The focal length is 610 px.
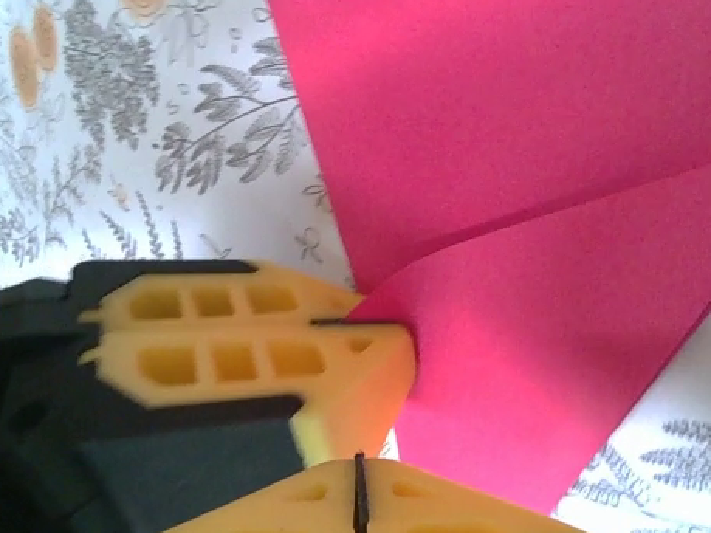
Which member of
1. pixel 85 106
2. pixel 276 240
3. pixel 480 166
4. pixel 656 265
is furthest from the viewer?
pixel 85 106

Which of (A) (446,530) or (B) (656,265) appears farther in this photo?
(B) (656,265)

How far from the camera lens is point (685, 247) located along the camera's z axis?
0.090m

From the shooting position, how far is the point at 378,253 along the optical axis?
13.9cm

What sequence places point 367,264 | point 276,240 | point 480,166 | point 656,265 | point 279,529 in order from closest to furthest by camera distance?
1. point 279,529
2. point 656,265
3. point 480,166
4. point 367,264
5. point 276,240

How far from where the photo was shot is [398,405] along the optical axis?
0.433 ft

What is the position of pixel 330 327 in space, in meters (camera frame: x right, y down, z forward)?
(-0.005, 0.013, 0.126)

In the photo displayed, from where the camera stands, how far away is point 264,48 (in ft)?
0.506

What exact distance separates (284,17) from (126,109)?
0.102 metres

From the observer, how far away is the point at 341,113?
13.8cm

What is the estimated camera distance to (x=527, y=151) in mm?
106

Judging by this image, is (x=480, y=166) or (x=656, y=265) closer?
(x=656, y=265)

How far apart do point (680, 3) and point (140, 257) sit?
0.686ft

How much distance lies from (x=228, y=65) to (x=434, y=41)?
0.074 m

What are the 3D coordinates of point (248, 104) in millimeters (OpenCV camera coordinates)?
(-29, -44, 164)

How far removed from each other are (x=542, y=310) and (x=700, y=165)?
0.035 metres

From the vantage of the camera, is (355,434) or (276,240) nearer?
(355,434)

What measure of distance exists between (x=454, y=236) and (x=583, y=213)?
28mm

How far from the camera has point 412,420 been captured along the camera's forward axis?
0.143 m

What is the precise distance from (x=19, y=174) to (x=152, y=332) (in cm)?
28.7

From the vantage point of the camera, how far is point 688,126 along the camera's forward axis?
8.6 cm

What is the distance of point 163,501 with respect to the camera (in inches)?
3.95

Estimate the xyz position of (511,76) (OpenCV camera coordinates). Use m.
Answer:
(0.027, -0.033, 0.105)
